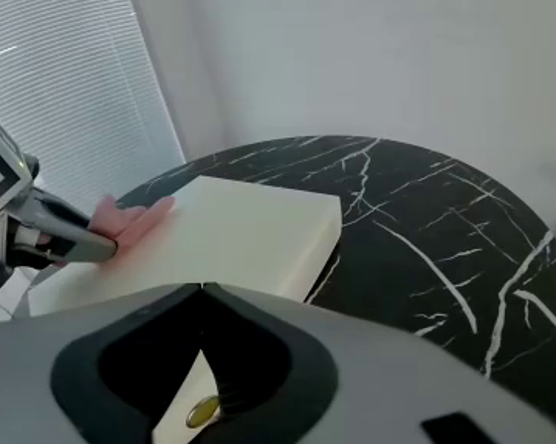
How much distance separates the camera from the spot at pixel (281, 235) in inches? Return JSON.
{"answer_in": 9.5}
how far is it the spot at pixel (34, 31) to the spot at pixel (254, 132)
Give it in inches. Return JSON.
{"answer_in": 46.7}
How far off is the spot at pixel (34, 31) from whoever took this picture in inches? Return JSON.
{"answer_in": 16.4}
Give me the range from the camera to the spot at pixel (147, 124). Give it in inches. Return JSON.
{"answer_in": 39.4}
I need to know which of the spot at pixel (6, 249) and the spot at pixel (281, 130) is farther from the camera. Return JSON.
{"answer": "spot at pixel (281, 130)"}
If you measured straight from the spot at pixel (2, 206) to the spot at pixel (147, 124) with a ruler, what would you get in inches? Return JSON.
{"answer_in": 45.0}
the spot at pixel (254, 132) further from lens than the spot at pixel (2, 206)
Return JSON.
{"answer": true}
